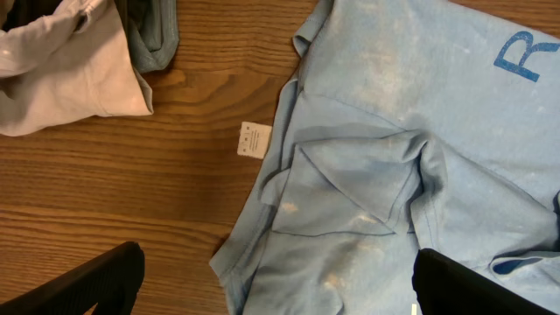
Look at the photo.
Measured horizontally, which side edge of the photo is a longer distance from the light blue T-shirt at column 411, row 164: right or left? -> left
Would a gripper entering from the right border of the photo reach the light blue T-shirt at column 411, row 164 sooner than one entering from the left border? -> yes
